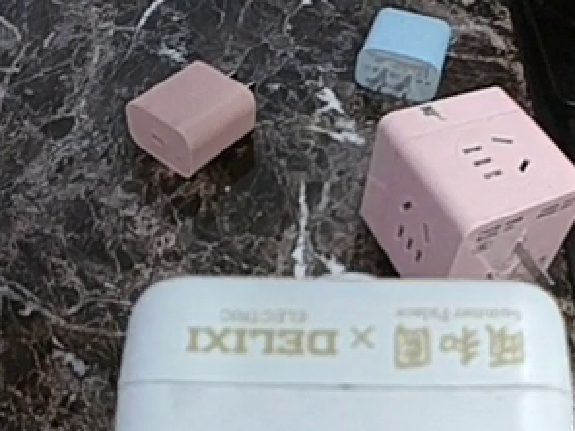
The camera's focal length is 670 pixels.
Question: Find the distance between the spot at pixel column 100, row 274 and the camera.
Answer: Around 0.259 m.

Question: Is the spot at pixel column 509, row 43 further away from the camera than the spot at pixel column 32, row 381?
Answer: Yes.

Question: In this picture, how far from the camera is the spot at pixel column 230, row 96?
Answer: Around 0.291 m.

